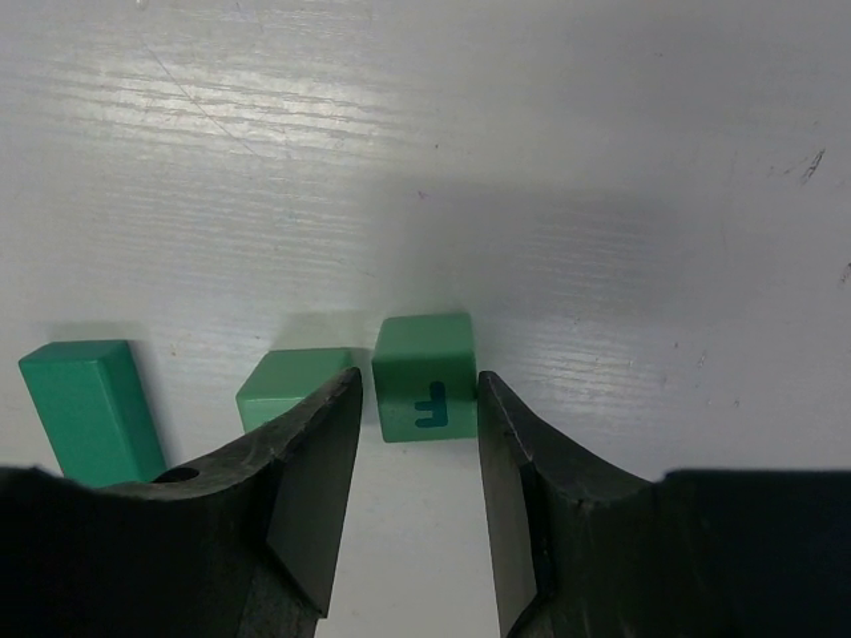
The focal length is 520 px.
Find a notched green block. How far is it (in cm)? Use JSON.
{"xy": [423, 359], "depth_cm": 14.9}
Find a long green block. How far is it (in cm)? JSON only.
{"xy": [84, 384], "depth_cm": 17.1}
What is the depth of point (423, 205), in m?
0.160
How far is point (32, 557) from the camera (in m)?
0.036
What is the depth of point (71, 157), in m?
0.157
